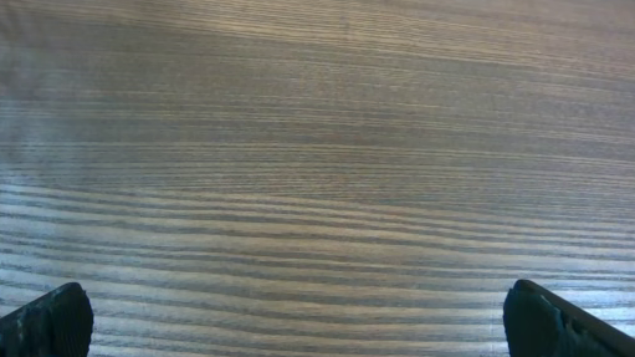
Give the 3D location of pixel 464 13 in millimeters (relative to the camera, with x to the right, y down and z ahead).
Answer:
(120, -136, 329)

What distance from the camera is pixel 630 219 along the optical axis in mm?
261

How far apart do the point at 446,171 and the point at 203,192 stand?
145 millimetres

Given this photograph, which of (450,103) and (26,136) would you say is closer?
(26,136)

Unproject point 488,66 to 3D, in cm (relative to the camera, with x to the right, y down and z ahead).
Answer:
(12.8, -8.4, 30.4)

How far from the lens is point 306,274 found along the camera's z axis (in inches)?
8.04

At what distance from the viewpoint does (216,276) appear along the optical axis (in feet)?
0.641

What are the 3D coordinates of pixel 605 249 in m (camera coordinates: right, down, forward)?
(0.171, 0.042, 0.247)

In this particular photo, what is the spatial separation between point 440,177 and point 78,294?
0.675 feet

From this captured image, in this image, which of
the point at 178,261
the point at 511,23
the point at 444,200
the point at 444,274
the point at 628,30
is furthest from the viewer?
the point at 628,30

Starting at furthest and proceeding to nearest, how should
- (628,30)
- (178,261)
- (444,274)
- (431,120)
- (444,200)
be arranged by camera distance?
(628,30) > (431,120) > (444,200) > (444,274) > (178,261)

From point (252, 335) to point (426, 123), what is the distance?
0.167 meters

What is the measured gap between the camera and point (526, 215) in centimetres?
24.7

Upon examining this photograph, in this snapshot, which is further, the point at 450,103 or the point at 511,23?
the point at 511,23

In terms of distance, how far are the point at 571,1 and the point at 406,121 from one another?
0.237 meters

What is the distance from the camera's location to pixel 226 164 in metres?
0.223

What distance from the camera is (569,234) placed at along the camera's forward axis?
0.246 metres

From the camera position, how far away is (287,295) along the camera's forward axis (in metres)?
0.198

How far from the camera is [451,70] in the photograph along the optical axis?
0.294 m

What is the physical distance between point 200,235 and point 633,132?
311 millimetres

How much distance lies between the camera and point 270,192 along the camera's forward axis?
22.1 centimetres

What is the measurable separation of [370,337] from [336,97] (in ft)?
0.473

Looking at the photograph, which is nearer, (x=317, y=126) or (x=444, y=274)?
(x=444, y=274)
